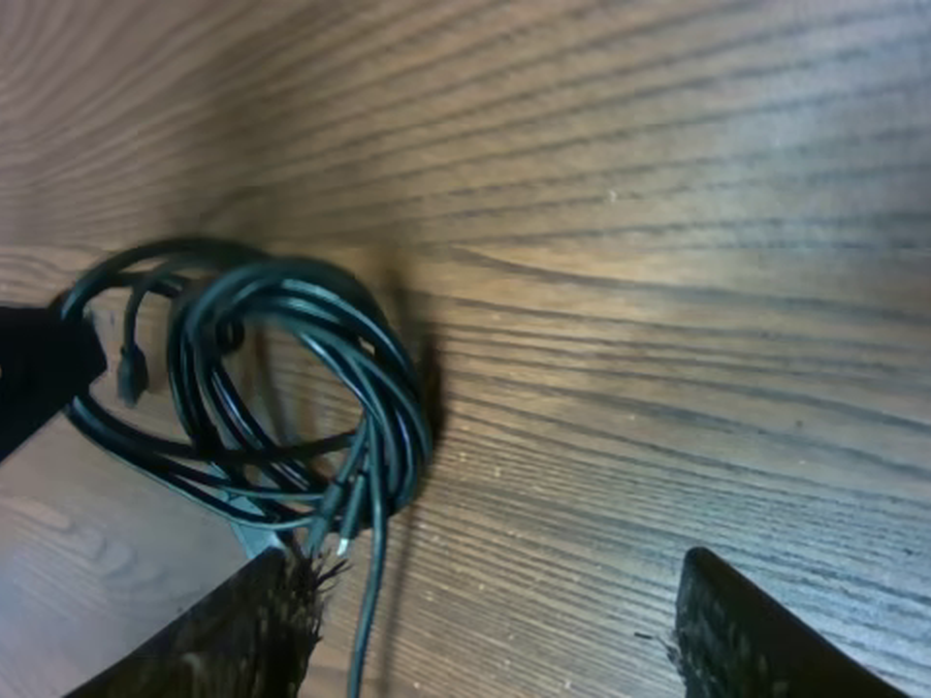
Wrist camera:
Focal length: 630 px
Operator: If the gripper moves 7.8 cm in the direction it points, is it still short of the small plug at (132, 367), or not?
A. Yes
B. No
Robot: A. Yes
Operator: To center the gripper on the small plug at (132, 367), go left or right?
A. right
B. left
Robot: B. left
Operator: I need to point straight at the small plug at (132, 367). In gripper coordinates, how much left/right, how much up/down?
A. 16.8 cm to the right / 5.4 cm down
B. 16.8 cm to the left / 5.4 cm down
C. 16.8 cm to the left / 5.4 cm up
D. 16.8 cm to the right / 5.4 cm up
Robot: B. 16.8 cm to the left / 5.4 cm down
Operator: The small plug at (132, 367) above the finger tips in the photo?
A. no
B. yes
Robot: B. yes
